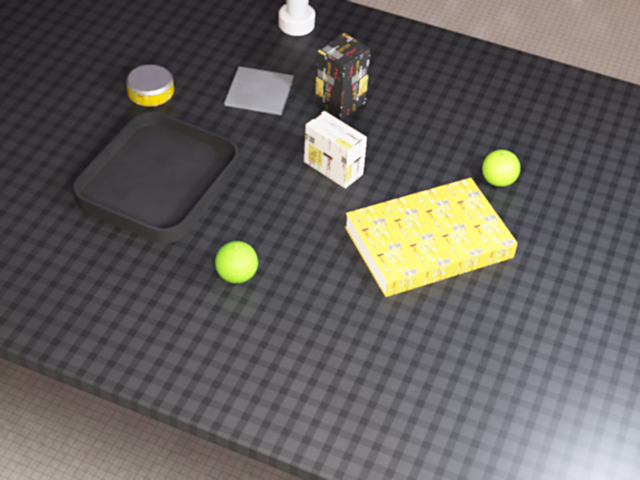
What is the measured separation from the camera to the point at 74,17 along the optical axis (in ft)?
7.278

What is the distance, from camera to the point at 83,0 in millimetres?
2257

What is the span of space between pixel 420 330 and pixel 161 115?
62.8cm

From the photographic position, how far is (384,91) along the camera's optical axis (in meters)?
2.108

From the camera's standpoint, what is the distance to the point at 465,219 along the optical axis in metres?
1.848

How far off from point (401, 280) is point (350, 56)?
44.9 centimetres

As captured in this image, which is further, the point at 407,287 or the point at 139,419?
the point at 139,419

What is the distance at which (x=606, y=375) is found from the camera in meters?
1.691

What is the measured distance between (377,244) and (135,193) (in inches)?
16.87

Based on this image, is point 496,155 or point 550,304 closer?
point 550,304

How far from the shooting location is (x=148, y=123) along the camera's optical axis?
2009 millimetres

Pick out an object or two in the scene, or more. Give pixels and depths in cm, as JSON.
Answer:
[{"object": "book", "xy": [429, 236], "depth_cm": 181.9}, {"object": "box", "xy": [334, 149], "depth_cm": 189.0}]

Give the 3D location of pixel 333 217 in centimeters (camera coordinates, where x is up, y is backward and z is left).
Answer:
(3.8, -188.5, -2.3)

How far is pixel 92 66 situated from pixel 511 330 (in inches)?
37.50

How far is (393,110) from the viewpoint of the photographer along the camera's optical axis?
2073mm

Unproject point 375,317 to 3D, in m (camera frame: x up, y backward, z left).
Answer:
(-0.122, -1.746, -0.087)

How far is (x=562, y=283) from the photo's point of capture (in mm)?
1809

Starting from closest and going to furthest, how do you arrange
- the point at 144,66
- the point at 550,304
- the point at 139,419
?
the point at 550,304, the point at 144,66, the point at 139,419
